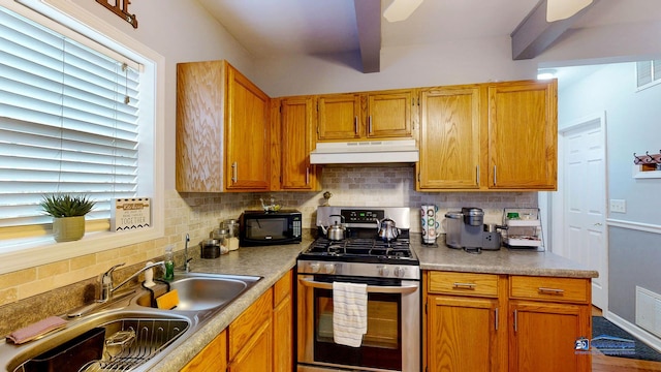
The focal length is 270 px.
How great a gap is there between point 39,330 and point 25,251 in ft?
0.91

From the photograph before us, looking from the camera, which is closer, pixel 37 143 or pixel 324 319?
pixel 37 143

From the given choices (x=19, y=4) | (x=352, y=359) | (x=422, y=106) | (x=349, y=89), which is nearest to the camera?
(x=19, y=4)

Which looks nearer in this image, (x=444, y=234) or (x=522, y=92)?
(x=522, y=92)

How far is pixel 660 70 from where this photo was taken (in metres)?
2.28

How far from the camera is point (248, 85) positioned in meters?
1.90

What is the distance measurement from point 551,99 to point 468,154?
66 cm

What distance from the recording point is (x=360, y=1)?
4.88 ft

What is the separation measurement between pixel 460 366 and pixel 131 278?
191 cm

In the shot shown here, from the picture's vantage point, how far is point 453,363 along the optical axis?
167 centimetres

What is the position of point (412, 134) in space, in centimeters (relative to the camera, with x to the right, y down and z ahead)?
(66, -41, 213)

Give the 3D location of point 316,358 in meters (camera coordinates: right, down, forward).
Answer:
(-0.09, 1.16, 1.80)

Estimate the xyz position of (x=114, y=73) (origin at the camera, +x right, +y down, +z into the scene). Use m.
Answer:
(-1.10, -0.57, 1.36)

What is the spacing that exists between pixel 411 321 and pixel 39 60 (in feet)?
7.35

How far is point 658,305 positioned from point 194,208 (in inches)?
150

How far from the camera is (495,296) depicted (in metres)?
1.63

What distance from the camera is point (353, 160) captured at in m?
2.01

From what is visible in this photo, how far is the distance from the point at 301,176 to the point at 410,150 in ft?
3.04

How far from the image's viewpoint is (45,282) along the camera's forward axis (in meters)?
0.99

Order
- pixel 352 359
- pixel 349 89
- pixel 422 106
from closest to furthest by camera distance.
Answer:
pixel 352 359
pixel 422 106
pixel 349 89

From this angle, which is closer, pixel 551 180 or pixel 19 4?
pixel 19 4

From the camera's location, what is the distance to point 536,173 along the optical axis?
1.95 m

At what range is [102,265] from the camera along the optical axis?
1.20 metres
